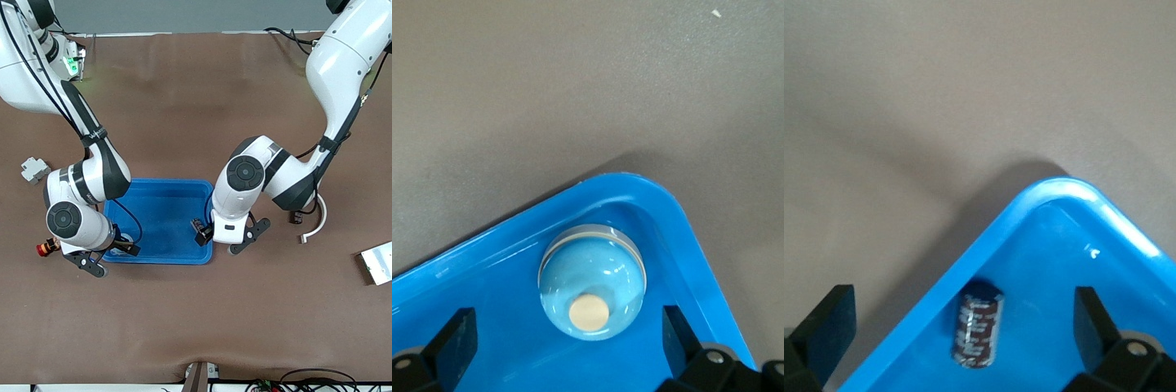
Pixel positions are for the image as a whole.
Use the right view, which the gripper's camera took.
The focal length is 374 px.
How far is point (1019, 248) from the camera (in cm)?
25.6
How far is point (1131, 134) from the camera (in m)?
0.26
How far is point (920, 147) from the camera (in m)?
0.24
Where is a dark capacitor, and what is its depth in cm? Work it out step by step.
Location: (980, 325)
Opposite edges: (956, 321), (998, 328)
Span in the image = sqrt((998 - 956)**2 + (328 - 321)**2) = 43 px
Real span ~ 2.7 cm
Depth = focal length * real span / span in the image = 374 * 2.7 / 43 = 23.5 cm
